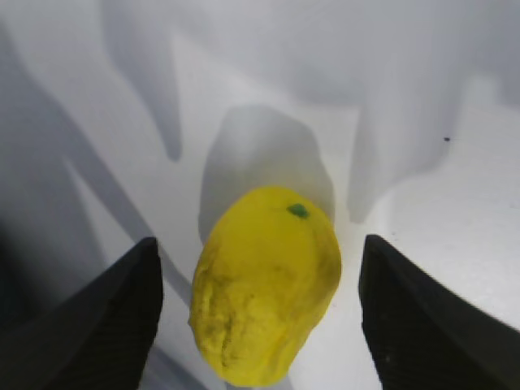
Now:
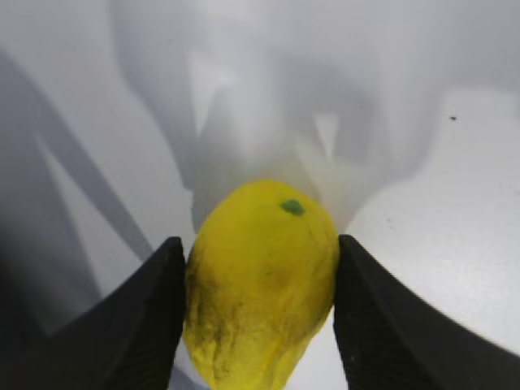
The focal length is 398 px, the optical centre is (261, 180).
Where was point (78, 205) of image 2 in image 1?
[99, 213]
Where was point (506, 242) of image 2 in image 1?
[490, 233]
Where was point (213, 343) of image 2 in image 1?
[223, 332]
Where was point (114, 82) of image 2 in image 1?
[132, 100]
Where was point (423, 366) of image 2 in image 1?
on the gripper
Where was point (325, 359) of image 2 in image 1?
[330, 354]
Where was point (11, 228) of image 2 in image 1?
[37, 238]
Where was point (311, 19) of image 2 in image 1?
[304, 39]
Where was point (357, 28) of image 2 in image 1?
[344, 45]
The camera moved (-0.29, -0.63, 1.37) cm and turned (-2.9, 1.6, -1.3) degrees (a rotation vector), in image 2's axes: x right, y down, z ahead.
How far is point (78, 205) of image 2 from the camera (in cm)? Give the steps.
In image 1: (99, 213)
Lens distortion: small
Corrected for the turn = (99, 213) rotated by (2.9, -1.6, 1.3) degrees = (86, 189)
Parallax in y = 189 - 205 = -16 px
Pixels from centre = 189 - 180 = 9 px
Depth = (focal length * move down - pixels from centre * move ahead) / parallax = (398 * (-0.63) - 9 * 1.37) / (-16) = (-250.74 - 12.33) / (-16) = -263.07 / (-16) = 16.4 cm
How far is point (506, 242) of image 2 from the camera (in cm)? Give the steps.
In image 1: (490, 233)
Lens distortion: small
Corrected for the turn = (490, 233) rotated by (2.9, -1.6, 1.3) degrees = (473, 217)
Parallax in x = 473 - 506 = -33 px
Pixels from centre = 473 - 261 = 212 px
Depth = (focal length * move right - pixels from centre * move ahead) / parallax = (398 * (-0.29) - 212 * 1.37) / (-33) = (-115.42 - 290.44) / (-33) = -405.86 / (-33) = 12.3 cm
